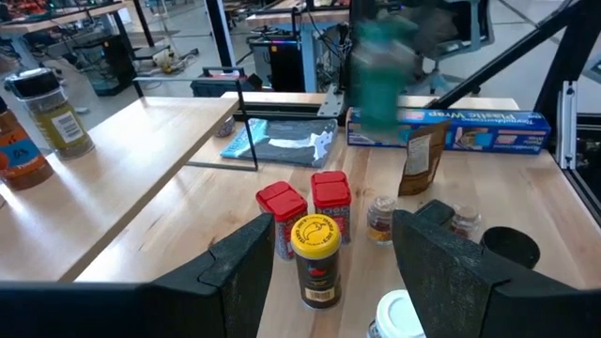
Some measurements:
Answer: to be horizontally centred in the photo, the white-lidded jar located at (395, 324) moves left.
In the camera's frame, moving the yellow-lidded jar located at (315, 231) to where the red-lidded spice box located at (331, 191) is takes 2.3 cm to the right, 3.4 cm up and 8.8 cm forward.
Pushing the white-lidded jar located at (395, 324) to the red-lidded spice box located at (331, 191) moves it, in depth from the camera, farther
Vertical direction of the yellow-lidded jar located at (315, 231) from the white-lidded jar located at (395, 324) in the frame: up
